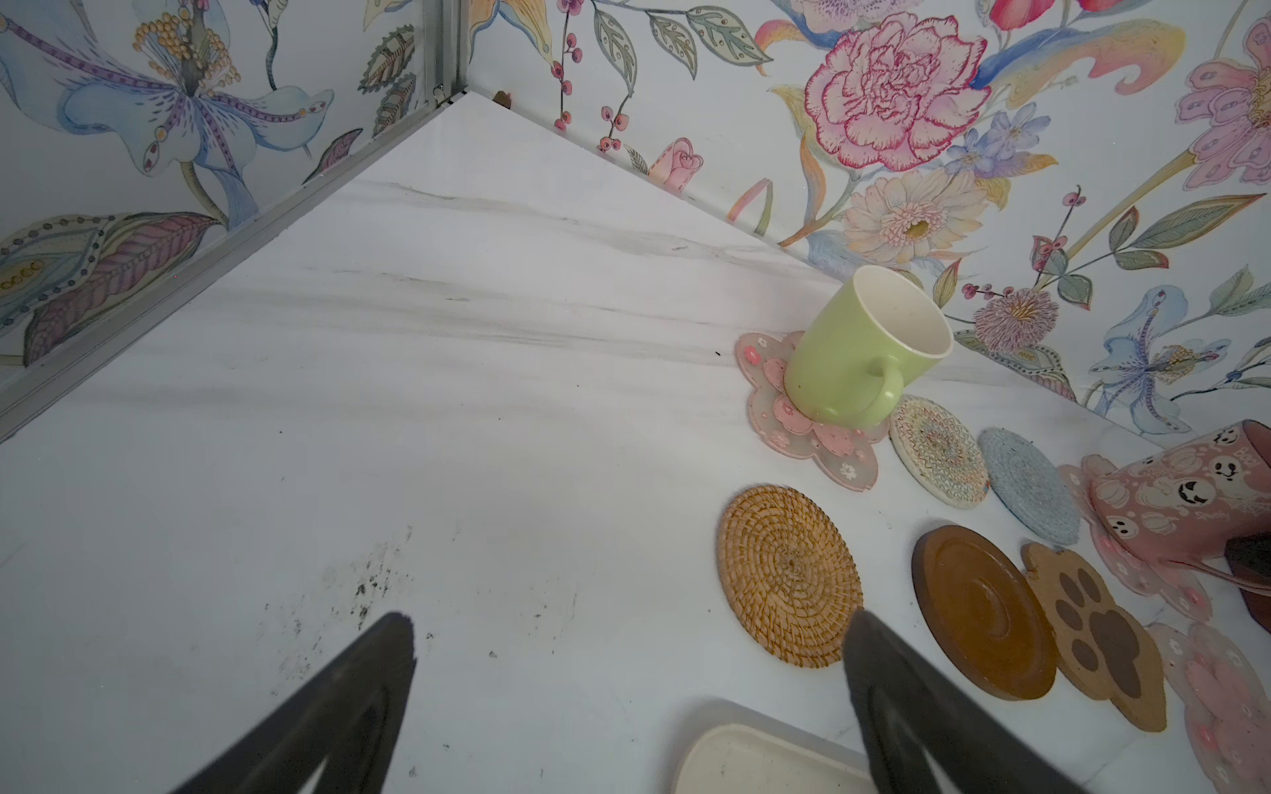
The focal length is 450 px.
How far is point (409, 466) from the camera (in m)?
0.254
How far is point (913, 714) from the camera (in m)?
0.073
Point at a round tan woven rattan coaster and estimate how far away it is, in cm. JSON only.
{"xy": [788, 569], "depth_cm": 29.2}
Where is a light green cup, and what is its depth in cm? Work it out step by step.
Pixel: (880, 335)
Endpoints: (819, 313), (903, 388)
Size in the image = sqrt((903 - 819)^2 + (388 - 313)^2) = 113 px
Physical size ≈ 7.7 cm
Distance = focal length * physical size / size in the image = 450 * 7.7 / 113 = 30.7 cm
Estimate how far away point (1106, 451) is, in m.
0.512
